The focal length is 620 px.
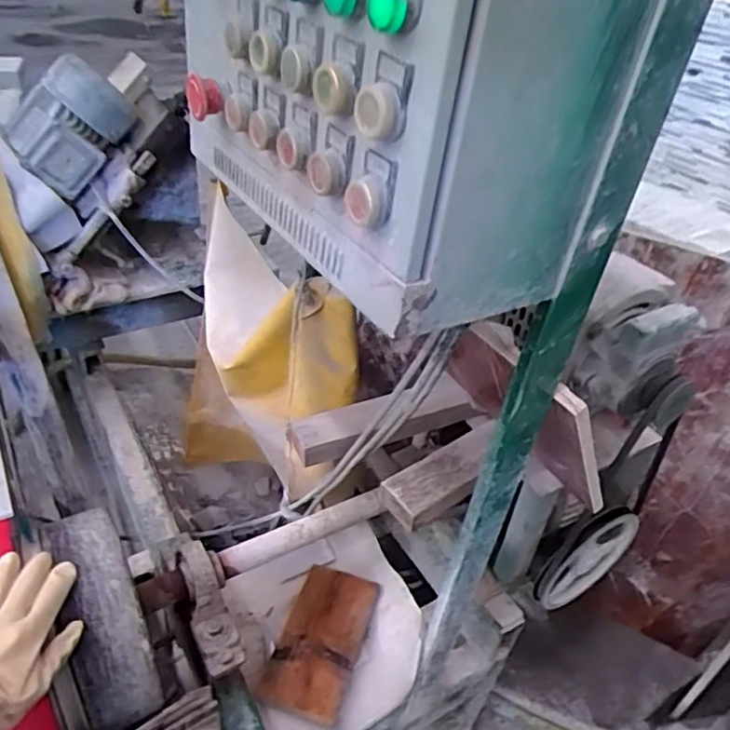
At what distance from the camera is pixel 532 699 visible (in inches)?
53.66

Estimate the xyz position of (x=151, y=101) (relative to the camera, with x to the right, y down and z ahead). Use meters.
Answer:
(-0.359, -0.443, 1.038)

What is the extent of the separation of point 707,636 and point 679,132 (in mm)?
1968

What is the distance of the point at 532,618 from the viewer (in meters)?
1.511

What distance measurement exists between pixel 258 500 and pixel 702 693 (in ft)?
3.640

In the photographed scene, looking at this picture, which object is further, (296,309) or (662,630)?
(662,630)

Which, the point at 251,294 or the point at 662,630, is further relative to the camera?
the point at 662,630

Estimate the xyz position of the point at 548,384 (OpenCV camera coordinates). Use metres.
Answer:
(0.173, 0.018, 0.580)

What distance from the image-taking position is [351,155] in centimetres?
42.7

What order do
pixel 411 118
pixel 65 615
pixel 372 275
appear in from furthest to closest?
pixel 65 615 → pixel 372 275 → pixel 411 118

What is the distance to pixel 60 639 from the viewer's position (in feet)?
2.012

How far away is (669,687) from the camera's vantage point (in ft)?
4.650

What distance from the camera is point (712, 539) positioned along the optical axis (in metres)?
1.267

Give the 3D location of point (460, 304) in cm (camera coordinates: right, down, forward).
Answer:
(6.9, -4.4, 44.7)

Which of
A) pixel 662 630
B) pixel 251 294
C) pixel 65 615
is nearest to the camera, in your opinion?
pixel 65 615

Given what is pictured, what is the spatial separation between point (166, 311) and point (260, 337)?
38.2 cm

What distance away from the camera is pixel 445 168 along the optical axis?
0.392 metres

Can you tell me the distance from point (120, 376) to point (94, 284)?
2.628 ft

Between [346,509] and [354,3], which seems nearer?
[354,3]

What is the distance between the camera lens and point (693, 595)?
138.1cm

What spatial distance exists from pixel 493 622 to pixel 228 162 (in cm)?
78.9

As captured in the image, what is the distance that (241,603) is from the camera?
3.364ft

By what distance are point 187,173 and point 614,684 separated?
146.7 centimetres
